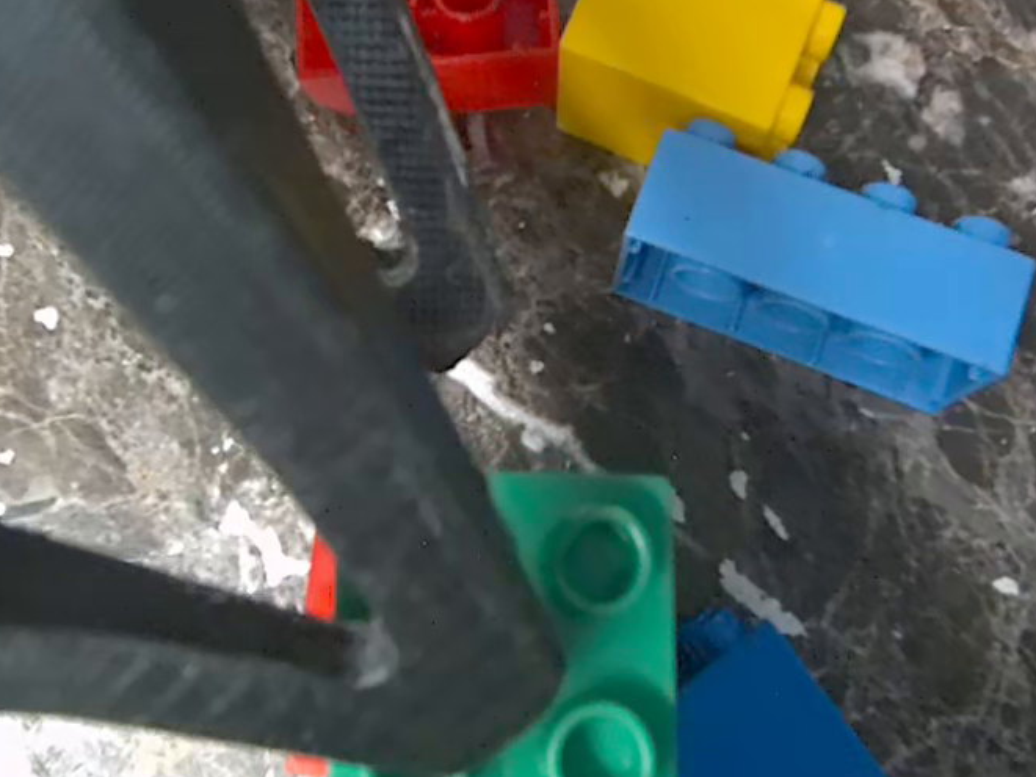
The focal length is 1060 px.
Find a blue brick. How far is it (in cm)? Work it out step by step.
Location: (801, 265)
Edges: (640, 199), (1017, 337)
Size in the image = sqrt((1017 - 640)^2 + (337 - 199)^2) = 401 px
Real size ≈ 6.3 cm
Depth = focal length * real size / size in the image = 1060 * 6.3 / 401 = 16.7 cm
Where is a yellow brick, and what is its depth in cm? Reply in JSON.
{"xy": [707, 18], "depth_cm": 18.0}
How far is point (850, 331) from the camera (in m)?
0.18
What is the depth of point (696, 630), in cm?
17.4
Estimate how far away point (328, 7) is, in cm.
12.1
